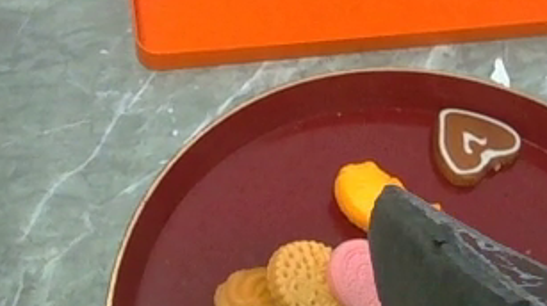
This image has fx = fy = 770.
Prompt: If you stood in front of the camera, facing it, which way, left or right, would you turn your head to look straight at the heart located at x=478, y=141?
Response: Left

Prompt: Would the horizontal pixel coordinate of the centre be smaller than that of the heart?
Response: Yes

